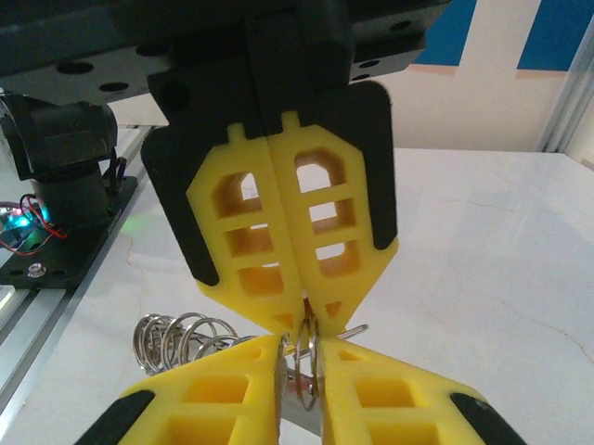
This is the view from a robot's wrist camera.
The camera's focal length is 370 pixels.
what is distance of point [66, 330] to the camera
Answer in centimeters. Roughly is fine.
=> Roughly 28 centimeters.
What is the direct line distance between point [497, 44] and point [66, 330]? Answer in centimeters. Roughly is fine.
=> Roughly 73 centimeters.
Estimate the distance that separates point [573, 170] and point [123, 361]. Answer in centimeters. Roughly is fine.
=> Roughly 70 centimeters.
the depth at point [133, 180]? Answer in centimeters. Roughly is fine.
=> Roughly 47 centimeters.
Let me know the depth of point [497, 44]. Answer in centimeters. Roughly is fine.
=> Roughly 62 centimeters.
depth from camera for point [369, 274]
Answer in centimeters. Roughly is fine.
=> Roughly 9 centimeters.
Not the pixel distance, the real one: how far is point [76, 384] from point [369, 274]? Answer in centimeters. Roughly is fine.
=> Roughly 25 centimeters.
